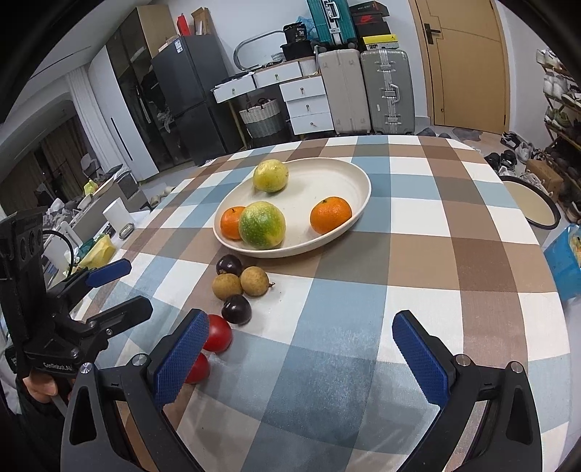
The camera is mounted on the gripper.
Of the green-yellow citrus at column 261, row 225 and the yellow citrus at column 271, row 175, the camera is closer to the green-yellow citrus.
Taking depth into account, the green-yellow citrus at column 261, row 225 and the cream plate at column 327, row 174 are 169 millimetres apart.
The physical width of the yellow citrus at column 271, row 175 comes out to 54 millimetres.
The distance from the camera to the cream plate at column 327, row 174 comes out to 335 millimetres.
